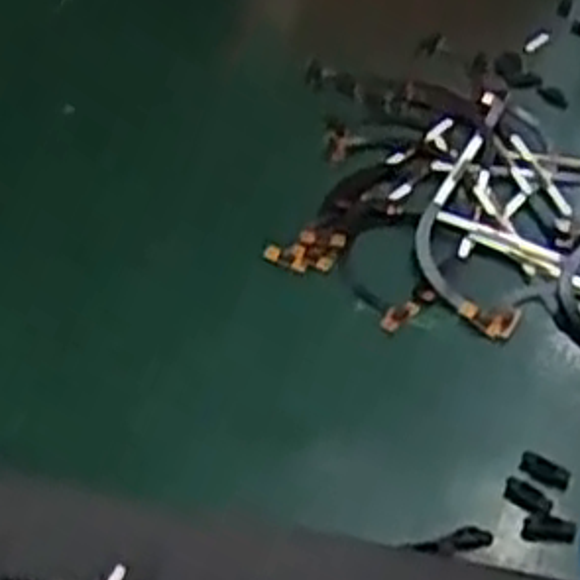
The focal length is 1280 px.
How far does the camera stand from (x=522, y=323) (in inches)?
11.72

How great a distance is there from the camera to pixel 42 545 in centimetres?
22.4

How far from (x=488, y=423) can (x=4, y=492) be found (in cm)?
10.4

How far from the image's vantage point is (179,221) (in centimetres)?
32.5

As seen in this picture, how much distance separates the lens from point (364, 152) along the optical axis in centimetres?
33.8

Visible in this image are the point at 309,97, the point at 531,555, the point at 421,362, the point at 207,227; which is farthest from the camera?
the point at 309,97

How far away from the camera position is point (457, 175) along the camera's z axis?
0.329 metres

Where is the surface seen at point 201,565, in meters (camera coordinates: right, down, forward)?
(-0.015, 0.046, 0.222)

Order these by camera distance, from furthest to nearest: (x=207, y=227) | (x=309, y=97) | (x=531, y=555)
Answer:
1. (x=309, y=97)
2. (x=207, y=227)
3. (x=531, y=555)

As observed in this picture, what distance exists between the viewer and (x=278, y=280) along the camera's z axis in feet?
1.010

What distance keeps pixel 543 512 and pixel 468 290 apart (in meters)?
0.065

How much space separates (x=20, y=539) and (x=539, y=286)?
0.139 metres

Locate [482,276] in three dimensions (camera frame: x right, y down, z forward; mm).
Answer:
(47, -3, 309)

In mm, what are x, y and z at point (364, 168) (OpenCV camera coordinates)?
(20, -32, 333)

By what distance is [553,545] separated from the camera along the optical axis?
10.04 inches

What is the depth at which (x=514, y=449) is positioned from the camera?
0.273 m

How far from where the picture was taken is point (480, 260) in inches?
12.27

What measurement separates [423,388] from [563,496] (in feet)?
0.131

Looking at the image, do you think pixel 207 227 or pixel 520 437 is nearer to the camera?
pixel 520 437

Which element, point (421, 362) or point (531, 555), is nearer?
point (531, 555)

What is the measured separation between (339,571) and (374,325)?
0.084 meters
